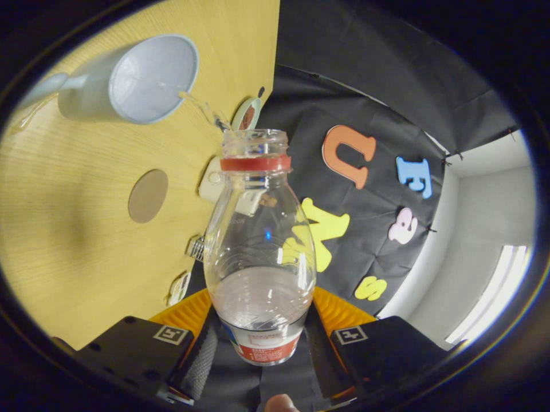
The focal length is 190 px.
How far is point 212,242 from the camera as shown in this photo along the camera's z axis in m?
0.088

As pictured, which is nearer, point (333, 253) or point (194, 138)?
point (194, 138)

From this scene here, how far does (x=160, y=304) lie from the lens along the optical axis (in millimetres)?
418

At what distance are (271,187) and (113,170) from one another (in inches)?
8.68

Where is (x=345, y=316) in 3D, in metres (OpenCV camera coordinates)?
(0.042, 0.071, 0.083)

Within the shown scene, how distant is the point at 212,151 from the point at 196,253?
368 millimetres

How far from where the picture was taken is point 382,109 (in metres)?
0.901

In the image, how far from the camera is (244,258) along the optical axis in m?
0.082

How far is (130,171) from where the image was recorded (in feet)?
0.662

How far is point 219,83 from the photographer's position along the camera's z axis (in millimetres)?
305

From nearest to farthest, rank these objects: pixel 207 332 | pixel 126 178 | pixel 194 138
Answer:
pixel 207 332 → pixel 126 178 → pixel 194 138

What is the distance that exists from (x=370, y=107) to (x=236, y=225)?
4.074 feet

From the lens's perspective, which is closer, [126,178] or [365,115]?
[126,178]

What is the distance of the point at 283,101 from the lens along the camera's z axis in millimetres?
825

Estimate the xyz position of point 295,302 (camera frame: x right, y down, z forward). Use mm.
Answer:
(12, 58, 86)

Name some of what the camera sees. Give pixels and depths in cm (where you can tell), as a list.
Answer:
- pale blue cup (142, 80)
- clear plastic bottle (259, 246)
- white box (213, 183): 44.0 cm
- thin clear stream (202, 109)
- round tin (246, 114): 50.5 cm
- wooden table (62, 229)

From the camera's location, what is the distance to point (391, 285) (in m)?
1.075

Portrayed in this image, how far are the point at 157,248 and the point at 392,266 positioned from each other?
1.338m
